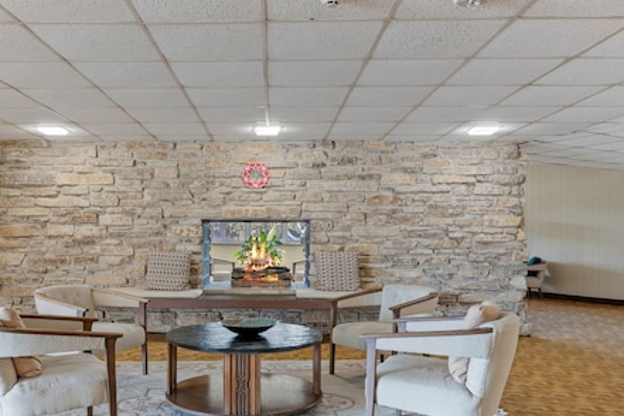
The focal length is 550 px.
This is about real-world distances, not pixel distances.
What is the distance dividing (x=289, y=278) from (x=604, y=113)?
383 centimetres

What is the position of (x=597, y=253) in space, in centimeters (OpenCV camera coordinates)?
(532, 89, 1076)

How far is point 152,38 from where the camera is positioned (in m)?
3.34

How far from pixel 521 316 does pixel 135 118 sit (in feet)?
17.6

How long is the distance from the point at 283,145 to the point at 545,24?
13.4ft

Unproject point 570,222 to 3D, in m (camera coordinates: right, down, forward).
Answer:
(5.00, 0.31, 11.16)

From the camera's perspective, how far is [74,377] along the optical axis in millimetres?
2993

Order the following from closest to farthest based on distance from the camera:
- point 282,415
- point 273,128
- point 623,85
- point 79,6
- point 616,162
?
point 79,6, point 282,415, point 623,85, point 273,128, point 616,162

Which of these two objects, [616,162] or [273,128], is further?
[616,162]

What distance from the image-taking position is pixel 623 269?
1046cm

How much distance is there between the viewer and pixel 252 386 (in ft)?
11.6

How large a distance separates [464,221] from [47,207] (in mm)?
5373

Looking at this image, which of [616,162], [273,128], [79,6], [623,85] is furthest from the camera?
[616,162]

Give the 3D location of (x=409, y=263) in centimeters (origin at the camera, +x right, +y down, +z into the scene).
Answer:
(124, 73, 714)

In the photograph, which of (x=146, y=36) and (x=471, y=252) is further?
(x=471, y=252)

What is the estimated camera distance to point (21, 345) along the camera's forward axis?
2.82 metres

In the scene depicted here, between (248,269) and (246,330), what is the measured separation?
3.10 metres

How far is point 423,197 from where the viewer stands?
7.20m

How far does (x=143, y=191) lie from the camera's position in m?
6.87

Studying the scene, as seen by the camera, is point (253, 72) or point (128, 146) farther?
point (128, 146)

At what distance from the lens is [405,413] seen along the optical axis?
390 cm

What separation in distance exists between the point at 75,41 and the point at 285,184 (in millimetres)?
3908

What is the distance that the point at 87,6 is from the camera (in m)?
2.85
